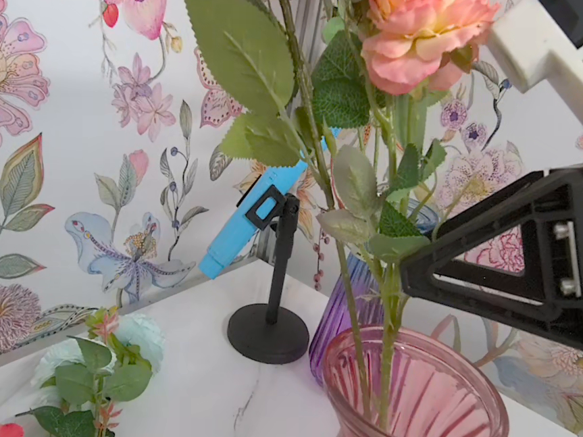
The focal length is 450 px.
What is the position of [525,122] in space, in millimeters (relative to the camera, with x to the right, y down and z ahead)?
(308, -116, 606)

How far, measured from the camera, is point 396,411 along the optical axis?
26.9cm

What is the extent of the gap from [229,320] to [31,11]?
39.9 centimetres

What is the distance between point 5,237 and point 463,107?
0.59 metres

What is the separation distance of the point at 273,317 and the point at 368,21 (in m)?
0.47

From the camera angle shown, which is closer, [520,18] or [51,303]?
[520,18]

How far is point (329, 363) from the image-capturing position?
0.777ft

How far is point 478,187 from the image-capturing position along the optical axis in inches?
25.69

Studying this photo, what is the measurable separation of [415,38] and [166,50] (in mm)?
468

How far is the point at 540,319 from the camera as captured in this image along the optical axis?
7.18 inches

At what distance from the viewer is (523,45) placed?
0.19 metres

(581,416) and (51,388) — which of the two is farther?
(581,416)

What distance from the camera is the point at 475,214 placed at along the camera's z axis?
206 millimetres

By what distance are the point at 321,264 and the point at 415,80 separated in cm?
67.1

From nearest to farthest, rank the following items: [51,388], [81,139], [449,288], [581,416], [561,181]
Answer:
[561,181]
[449,288]
[51,388]
[81,139]
[581,416]

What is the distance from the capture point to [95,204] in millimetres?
554

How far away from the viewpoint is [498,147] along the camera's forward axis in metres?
0.63

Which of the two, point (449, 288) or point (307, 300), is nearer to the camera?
point (449, 288)

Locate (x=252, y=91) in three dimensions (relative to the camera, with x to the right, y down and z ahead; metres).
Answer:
(-0.015, -0.046, 0.182)

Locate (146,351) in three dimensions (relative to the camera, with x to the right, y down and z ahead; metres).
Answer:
(-0.152, 0.133, 0.472)

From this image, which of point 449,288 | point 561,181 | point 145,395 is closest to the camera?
point 561,181

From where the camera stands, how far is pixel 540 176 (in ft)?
0.67

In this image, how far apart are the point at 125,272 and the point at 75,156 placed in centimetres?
17.4
